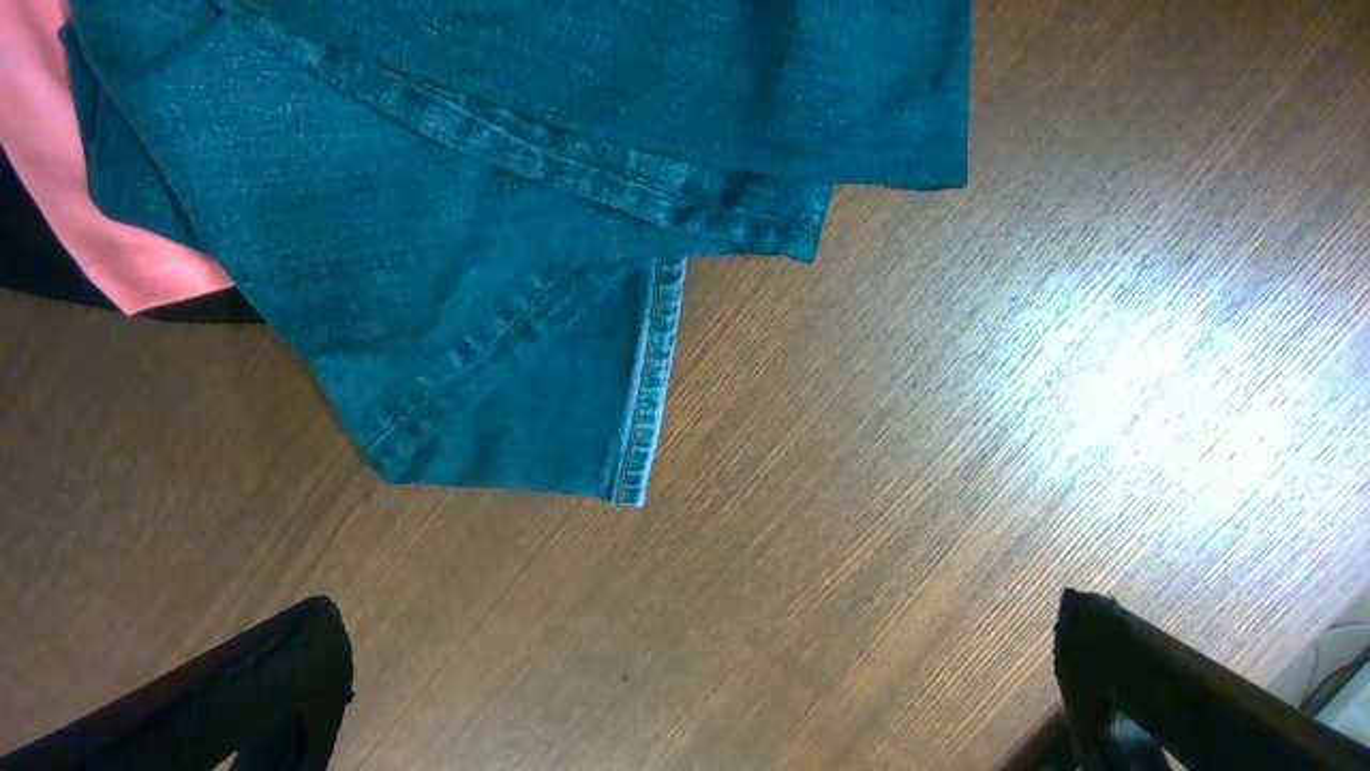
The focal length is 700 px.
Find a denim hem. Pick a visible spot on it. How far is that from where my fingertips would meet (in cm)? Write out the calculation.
Where the fingertips would meet: pixel (677, 638), depth ~ 9.5 cm
Denim hem: pixel (645, 416), depth ~ 28.6 cm
Forward = object depth - fingertip depth = 28.6 - 9.5 = 19.1 cm
Right of the fingertips ~ -1.3 cm
Down from the fingertips ~ -2.1 cm
Total distance = sqrt(forward**2 + right**2 + down**2) = sqrt(19.1**2 + (-1.3)**2 + (-2.1)**2) = 19.3 cm
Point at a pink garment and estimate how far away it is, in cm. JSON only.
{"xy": [150, 275], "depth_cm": 23.7}
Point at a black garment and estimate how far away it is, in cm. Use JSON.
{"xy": [39, 270], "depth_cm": 23.7}
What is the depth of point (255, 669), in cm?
7.5
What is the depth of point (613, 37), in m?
0.214
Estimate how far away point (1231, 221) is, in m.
0.281
